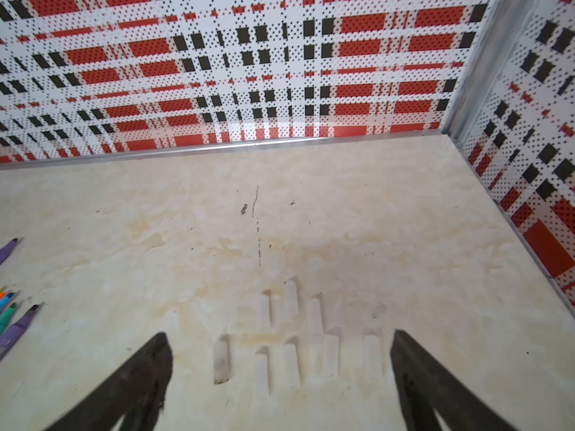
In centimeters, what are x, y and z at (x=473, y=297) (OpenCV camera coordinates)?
(22.0, 9.1, 29.4)

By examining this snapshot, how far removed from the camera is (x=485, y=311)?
28.4 cm

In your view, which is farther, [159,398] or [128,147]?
[128,147]

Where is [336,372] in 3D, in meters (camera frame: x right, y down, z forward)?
(0.051, 0.153, 0.256)

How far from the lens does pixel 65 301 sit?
1.059 feet

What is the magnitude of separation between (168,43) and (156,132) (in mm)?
185

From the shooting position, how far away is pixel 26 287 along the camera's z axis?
338 millimetres

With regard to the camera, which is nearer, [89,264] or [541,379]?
[541,379]

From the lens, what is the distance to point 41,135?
0.53 metres

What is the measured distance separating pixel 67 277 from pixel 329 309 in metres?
0.38

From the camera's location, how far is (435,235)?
0.35 m

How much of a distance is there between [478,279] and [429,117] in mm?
328

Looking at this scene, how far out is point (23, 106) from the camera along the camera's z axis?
0.47 meters

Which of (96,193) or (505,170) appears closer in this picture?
(505,170)

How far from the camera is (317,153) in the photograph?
0.48m

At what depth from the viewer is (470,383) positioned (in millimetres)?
245

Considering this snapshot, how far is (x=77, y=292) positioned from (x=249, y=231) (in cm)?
25.1

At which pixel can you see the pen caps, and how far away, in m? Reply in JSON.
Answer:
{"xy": [292, 347], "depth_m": 0.273}
